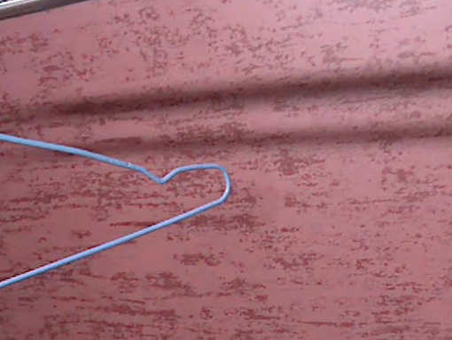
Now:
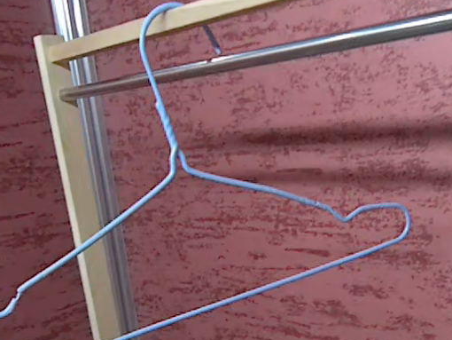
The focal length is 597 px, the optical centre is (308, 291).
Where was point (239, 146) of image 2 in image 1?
[51, 118]
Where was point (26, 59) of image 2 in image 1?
out of view
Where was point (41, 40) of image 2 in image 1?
out of view
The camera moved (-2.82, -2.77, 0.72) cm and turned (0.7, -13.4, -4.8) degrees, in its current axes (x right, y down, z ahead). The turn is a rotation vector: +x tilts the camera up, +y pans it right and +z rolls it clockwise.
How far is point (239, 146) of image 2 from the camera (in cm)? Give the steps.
Same point in image 1: (51, 118)
Lens distortion: small, but non-square pixels can throw off triangulation
Estimated depth ≈ 71.7 cm
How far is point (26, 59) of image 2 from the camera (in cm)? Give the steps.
Same point in image 1: out of view, so can't triangulate
Estimated depth ≈ 78.6 cm
